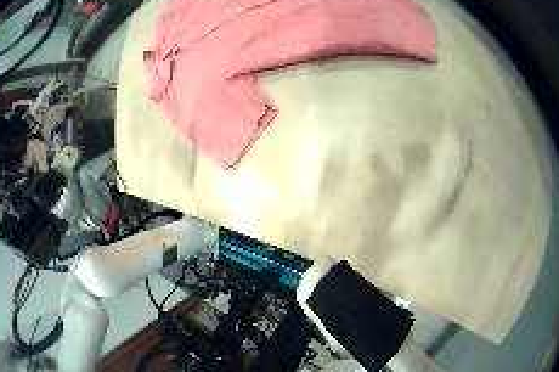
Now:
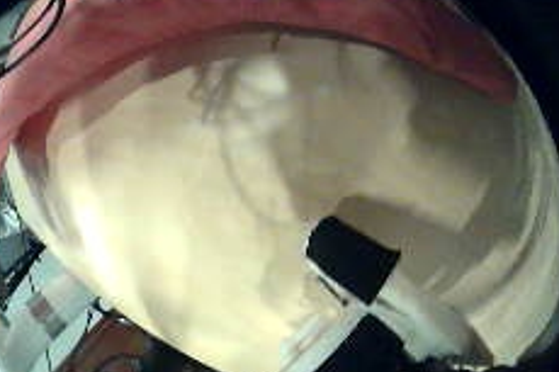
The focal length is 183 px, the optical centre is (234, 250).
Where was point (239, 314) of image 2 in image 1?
[356, 176]
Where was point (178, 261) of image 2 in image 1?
[329, 151]
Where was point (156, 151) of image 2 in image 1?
[327, 109]
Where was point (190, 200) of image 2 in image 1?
[339, 124]
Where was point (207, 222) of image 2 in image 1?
[345, 130]
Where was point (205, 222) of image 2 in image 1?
[344, 131]
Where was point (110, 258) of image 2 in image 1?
[275, 168]
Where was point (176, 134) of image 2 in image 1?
[335, 105]
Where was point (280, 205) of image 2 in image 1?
[367, 122]
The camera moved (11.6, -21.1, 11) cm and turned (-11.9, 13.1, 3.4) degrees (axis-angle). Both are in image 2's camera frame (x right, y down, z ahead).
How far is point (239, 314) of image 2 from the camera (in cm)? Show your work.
Match in image 1: (356, 176)
Lens distortion: too large to triangulate
Estimated depth ≈ 12.2 cm
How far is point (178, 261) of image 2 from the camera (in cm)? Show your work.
Match in image 1: (329, 151)
Lens distortion: too large to triangulate
Estimated depth ≈ 11.4 cm
